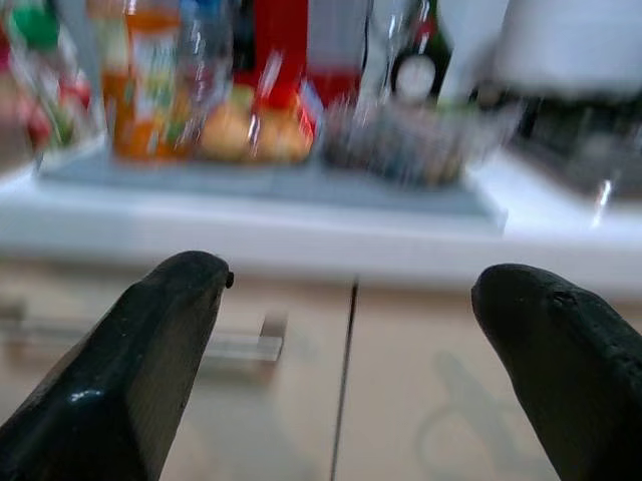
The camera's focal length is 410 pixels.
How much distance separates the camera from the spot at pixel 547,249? approx. 228 millimetres
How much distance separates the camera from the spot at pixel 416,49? approx. 597 millimetres
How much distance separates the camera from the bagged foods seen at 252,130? approx. 261 millimetres
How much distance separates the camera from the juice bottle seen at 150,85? approx. 247 millimetres
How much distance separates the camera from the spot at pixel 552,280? approx. 81 millimetres
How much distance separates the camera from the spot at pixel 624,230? approx. 253 millimetres
